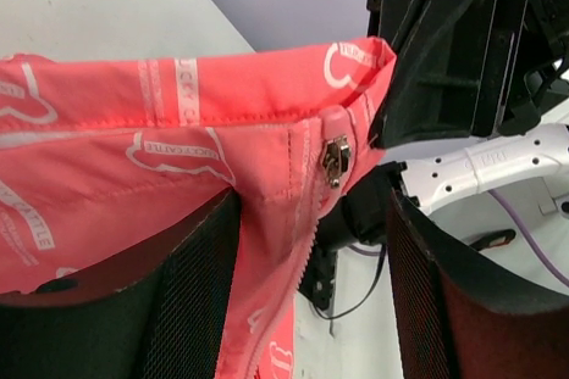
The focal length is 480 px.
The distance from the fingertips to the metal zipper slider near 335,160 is 14 mm.
